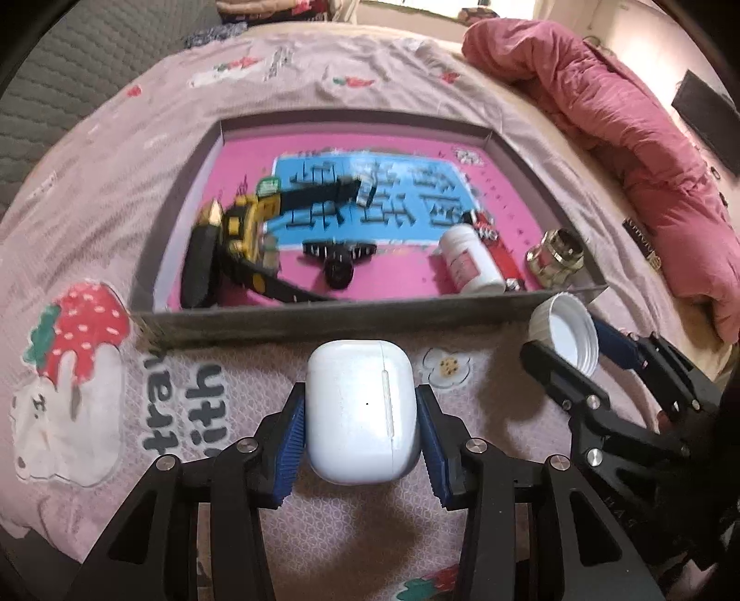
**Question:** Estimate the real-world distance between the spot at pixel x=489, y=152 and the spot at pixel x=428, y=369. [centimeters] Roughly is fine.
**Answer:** About 27 cm

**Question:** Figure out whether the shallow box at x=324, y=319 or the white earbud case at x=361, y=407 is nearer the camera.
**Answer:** The white earbud case

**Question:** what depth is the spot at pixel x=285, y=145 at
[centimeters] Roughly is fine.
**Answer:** About 23 cm

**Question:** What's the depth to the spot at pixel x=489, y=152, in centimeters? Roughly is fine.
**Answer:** About 27 cm

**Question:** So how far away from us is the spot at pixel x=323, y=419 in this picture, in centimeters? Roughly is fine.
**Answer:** About 10 cm

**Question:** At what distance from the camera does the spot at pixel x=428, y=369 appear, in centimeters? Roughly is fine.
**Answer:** About 16 cm

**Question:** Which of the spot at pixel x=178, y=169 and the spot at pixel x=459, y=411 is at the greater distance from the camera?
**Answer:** The spot at pixel x=178, y=169

